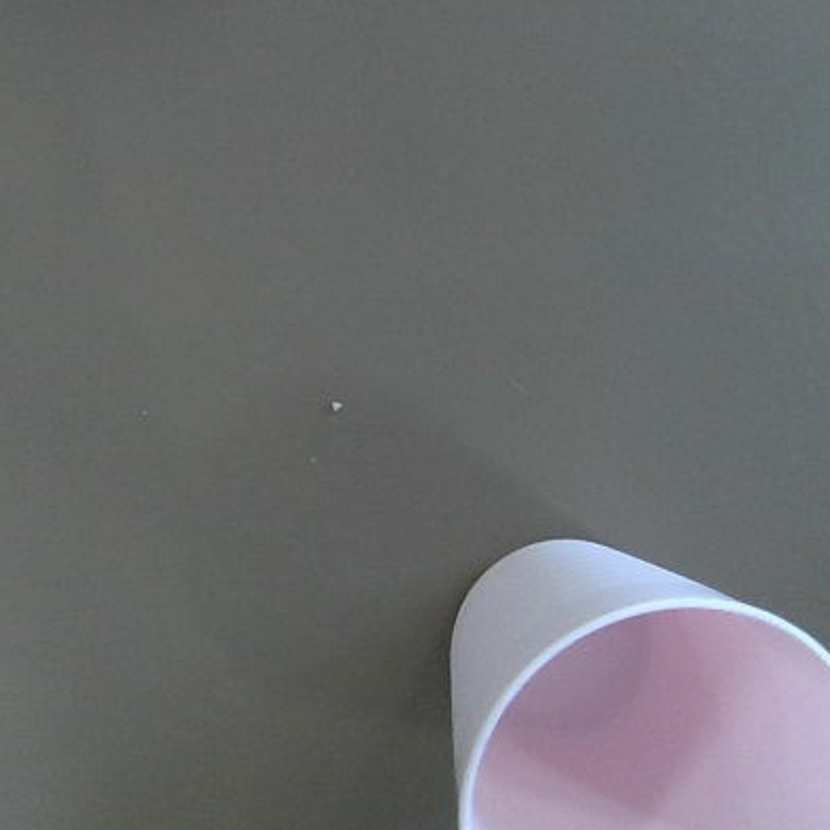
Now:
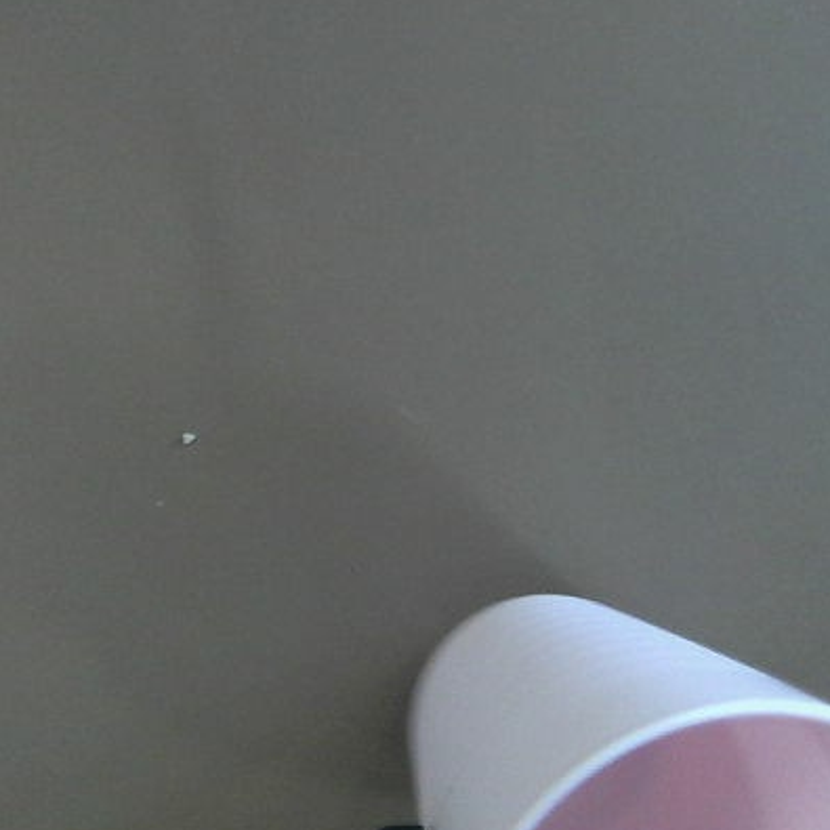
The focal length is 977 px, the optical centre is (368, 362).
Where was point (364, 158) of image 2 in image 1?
[488, 170]
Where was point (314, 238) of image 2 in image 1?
[445, 238]
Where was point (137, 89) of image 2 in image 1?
[300, 112]
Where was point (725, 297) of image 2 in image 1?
[790, 288]
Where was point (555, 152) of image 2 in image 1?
[648, 165]
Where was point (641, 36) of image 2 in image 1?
[721, 68]
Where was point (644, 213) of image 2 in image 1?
[721, 217]
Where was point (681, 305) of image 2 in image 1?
[753, 295]
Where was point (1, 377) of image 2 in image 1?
[184, 354]
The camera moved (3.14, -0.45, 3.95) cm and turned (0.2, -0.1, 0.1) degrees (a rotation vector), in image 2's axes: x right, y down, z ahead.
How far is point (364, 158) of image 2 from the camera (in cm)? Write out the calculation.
Match in image 1: (488, 170)
Lens distortion: small
With the camera's turn undone = (488, 170) rotated by (-0.2, 0.1, -0.1) degrees = (489, 173)
Parallax in x = 489 − 364 = 125 px
Pixels from centre = 489 − 368 = 121 px
Depth = (focal length × move right − pixels from centre × move ahead) / parallax = (977 × 3.14 − 121 × 3.95) / 125 = (3067.78 − 477.95) / 125 = 2589.83 / 125 = 20.7 cm
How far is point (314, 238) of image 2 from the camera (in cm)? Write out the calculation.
Match in image 1: (445, 238)
Lens distortion: small
With the camera's turn undone = (445, 238) rotated by (-0.2, 0.1, -0.1) degrees = (446, 241)
Parallax in x = 446 − 314 = 132 px
Pixels from centre = 446 − 368 = 78 px
Depth = (focal length × move right − pixels from centre × move ahead) / parallax = (977 × 3.14 − 78 × 3.95) / 132 = (3067.78 − 308.1) / 132 = 2759.68 / 132 = 20.9 cm
